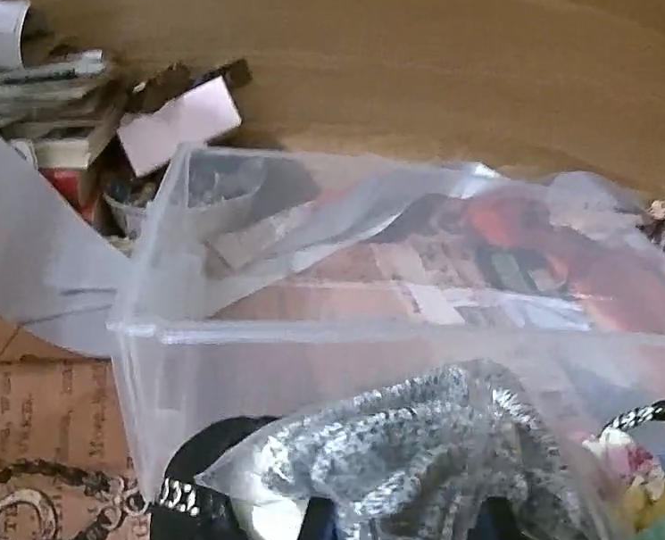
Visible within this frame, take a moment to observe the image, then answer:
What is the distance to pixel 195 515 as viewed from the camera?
0.126 m

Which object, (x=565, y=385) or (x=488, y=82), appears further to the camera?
(x=488, y=82)

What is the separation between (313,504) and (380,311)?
202 mm

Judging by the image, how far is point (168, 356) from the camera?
0.148 m

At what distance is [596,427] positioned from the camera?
0.663 feet

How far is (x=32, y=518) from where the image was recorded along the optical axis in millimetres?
168

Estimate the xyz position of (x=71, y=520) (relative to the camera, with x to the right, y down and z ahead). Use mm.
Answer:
(-99, 85, 170)

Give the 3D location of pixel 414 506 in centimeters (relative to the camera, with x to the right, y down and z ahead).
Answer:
(1.7, 5.0, 10.8)

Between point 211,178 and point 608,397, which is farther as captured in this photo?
point 211,178

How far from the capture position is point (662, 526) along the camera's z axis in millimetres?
133

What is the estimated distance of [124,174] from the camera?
327 mm

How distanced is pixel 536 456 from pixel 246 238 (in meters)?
0.238

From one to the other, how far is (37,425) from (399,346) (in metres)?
0.164

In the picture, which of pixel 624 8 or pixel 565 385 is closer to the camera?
pixel 565 385

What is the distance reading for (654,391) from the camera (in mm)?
194

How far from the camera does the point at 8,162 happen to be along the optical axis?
25.1 cm

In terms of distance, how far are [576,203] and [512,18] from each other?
6.89 inches

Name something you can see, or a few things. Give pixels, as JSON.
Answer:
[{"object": "clear bag", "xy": [411, 461]}, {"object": "clear plastic box", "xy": [411, 335]}]
